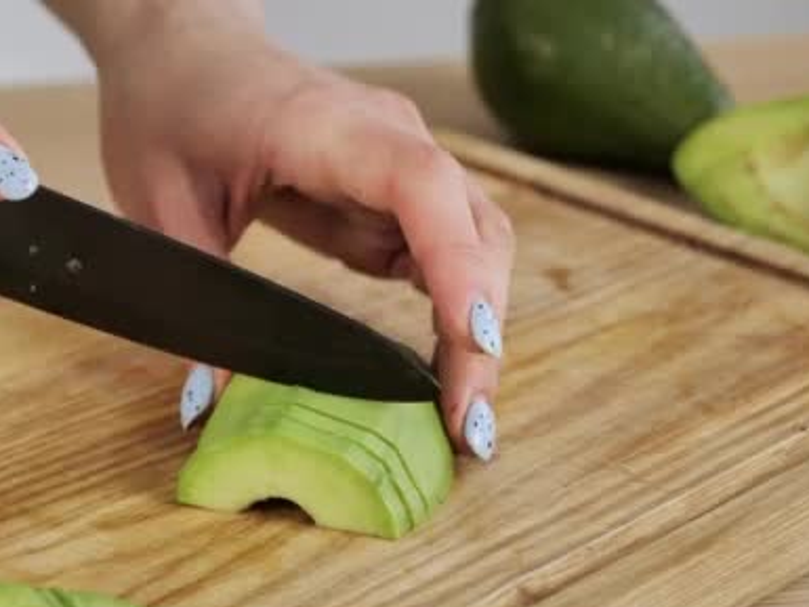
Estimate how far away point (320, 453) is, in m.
0.685
